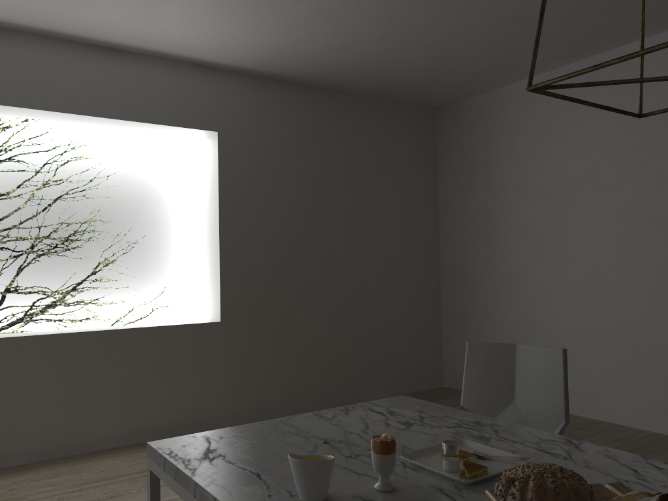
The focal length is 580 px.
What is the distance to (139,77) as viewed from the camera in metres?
3.57

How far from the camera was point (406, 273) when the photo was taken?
4.73 metres

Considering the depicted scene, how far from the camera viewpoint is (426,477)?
120cm

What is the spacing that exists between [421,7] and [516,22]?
60cm

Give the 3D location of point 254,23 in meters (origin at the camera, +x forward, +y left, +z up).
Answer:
(3.17, 0.43, 1.25)

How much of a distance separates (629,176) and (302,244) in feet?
7.17

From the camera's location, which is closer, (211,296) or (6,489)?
(6,489)

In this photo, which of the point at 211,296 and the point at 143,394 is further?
the point at 211,296

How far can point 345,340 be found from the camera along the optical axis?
4365 mm

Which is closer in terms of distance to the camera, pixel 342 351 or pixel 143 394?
pixel 143 394

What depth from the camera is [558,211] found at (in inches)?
157

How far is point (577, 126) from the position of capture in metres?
3.88

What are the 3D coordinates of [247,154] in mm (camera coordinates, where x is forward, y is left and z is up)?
(3964, 592, 659)

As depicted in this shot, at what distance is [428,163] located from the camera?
4.92 m

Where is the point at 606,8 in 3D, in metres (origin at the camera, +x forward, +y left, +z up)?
(3.08, -1.45, 1.29)

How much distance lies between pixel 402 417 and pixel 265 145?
9.00 ft

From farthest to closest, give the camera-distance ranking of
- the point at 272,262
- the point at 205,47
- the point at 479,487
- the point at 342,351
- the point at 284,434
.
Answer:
the point at 342,351 → the point at 272,262 → the point at 205,47 → the point at 284,434 → the point at 479,487

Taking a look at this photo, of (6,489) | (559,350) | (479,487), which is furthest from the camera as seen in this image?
(6,489)

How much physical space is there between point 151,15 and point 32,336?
1854mm

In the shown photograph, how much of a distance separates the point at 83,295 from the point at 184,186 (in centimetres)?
101

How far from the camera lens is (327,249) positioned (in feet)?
14.1

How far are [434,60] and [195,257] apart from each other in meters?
2.13

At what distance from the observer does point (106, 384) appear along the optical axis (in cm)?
339
